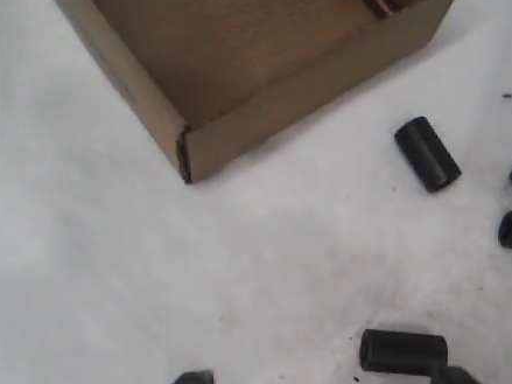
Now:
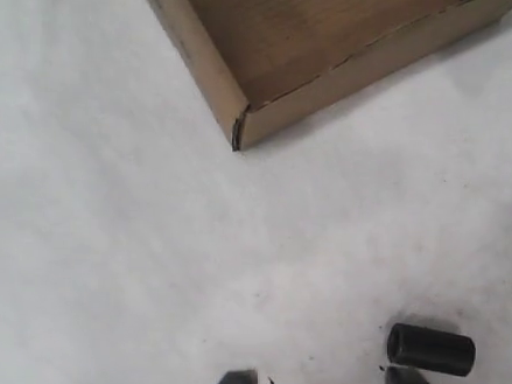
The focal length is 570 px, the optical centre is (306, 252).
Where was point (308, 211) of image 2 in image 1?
[265, 233]
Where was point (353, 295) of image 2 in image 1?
[319, 309]
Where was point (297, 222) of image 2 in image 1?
[255, 244]
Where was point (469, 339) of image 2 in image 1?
[441, 337]
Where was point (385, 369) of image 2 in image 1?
[360, 379]
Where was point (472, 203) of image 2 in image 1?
[426, 209]
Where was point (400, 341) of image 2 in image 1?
[369, 348]
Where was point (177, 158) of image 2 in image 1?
[133, 197]
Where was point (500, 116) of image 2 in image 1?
[440, 126]
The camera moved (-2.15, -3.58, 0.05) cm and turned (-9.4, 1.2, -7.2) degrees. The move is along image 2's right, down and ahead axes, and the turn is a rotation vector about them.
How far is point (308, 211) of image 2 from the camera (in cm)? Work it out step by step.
Match in image 1: (265, 233)
Lens distortion: small
With the camera's turn undone = (265, 233) rotated by (9.4, -1.2, 7.2) degrees = (261, 132)
Disparity in y = 132 - 211 = -79 px
Pixels from centre = 132 - 252 = -120 px
Depth = (focal length * move down - pixels from centre * move ahead) / disparity = (570 * (-3.58) - (-120) * 0.05) / (-79) = (-2040.6 - (-6)) / (-79) = -2034.6 / (-79) = 25.8 cm
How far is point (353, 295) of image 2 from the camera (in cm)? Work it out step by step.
Match in image 1: (319, 309)
Lens distortion: small
With the camera's turn undone = (319, 309) rotated by (9.4, -1.2, 7.2) degrees = (306, 216)
Disparity in y = 216 - 295 = -79 px
Pixels from centre = 216 - 252 = -36 px
Depth = (focal length * move down - pixels from centre * move ahead) / disparity = (570 * (-3.58) - (-36) * 0.05) / (-79) = (-2040.6 - (-1.8)) / (-79) = -2038.8 / (-79) = 25.8 cm
